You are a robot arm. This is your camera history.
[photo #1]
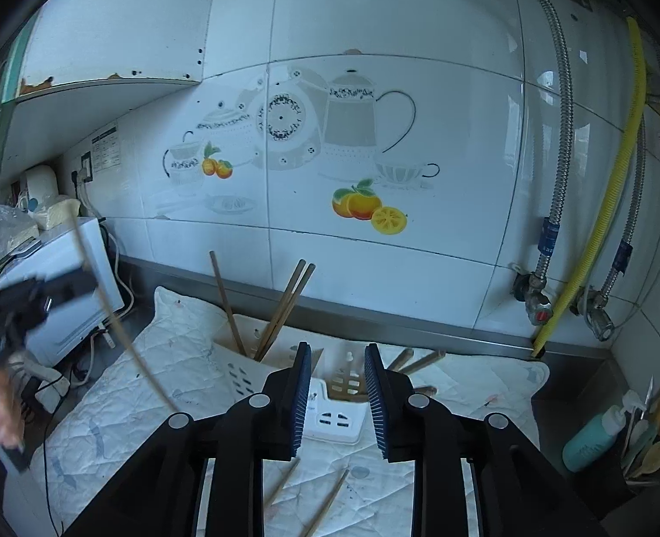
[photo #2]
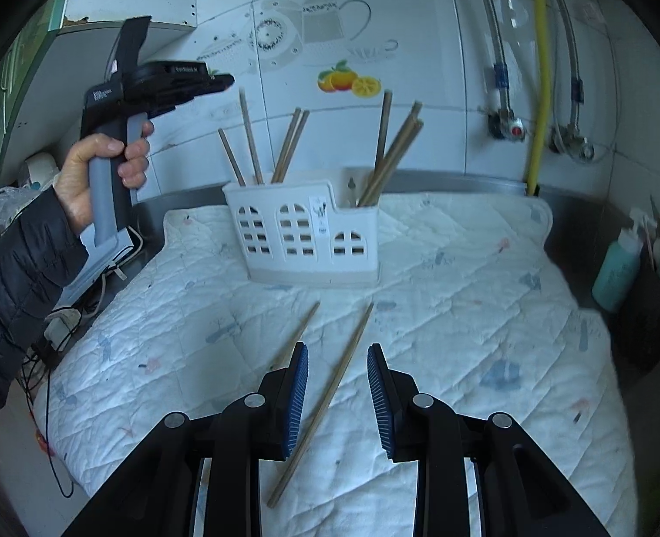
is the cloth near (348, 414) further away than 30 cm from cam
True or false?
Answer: False.
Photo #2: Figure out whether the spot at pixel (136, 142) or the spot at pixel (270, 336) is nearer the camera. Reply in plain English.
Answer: The spot at pixel (136, 142), I think.
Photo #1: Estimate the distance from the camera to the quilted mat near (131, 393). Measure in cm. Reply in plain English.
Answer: It's about 33.5 cm away.
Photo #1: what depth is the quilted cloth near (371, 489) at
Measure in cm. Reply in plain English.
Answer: Approximately 24.6 cm.
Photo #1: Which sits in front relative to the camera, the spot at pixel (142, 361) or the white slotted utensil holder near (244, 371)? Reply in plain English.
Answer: The white slotted utensil holder near (244, 371) is in front.
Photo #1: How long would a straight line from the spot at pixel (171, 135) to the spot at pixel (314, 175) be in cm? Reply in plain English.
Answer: Close to 28.9 cm.
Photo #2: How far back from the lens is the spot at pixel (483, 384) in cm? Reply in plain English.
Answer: Maybe 19.9 cm.
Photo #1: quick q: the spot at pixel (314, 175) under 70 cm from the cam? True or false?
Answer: True.
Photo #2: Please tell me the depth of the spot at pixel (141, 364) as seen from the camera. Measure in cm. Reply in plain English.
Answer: Maybe 26.1 cm.
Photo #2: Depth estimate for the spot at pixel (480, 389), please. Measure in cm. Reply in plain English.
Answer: I'd estimate 19.6 cm.
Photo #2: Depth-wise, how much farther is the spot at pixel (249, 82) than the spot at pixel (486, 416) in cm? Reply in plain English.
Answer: About 20.2 cm.
